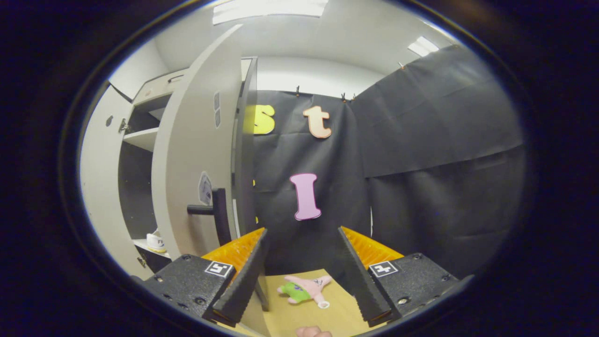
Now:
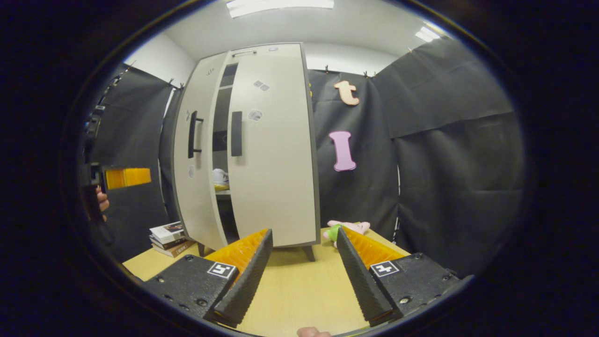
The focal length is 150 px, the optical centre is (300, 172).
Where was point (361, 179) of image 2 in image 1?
[325, 229]
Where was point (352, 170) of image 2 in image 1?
[316, 219]
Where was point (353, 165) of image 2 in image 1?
[317, 213]
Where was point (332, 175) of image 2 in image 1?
[291, 225]
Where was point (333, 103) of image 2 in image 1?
[299, 136]
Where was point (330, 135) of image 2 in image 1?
[292, 178]
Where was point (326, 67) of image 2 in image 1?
[298, 88]
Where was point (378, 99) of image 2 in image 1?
[354, 129]
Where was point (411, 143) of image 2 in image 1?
[389, 184]
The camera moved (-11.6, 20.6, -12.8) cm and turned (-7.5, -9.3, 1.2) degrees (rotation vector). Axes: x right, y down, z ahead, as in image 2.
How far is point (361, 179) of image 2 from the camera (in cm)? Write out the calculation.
In image 1: (325, 229)
Lens distortion: too large to triangulate
Estimated depth ≈ 97.8 cm
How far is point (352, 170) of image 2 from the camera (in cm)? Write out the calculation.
In image 1: (316, 219)
Lens distortion: too large to triangulate
Estimated depth ≈ 97.4 cm
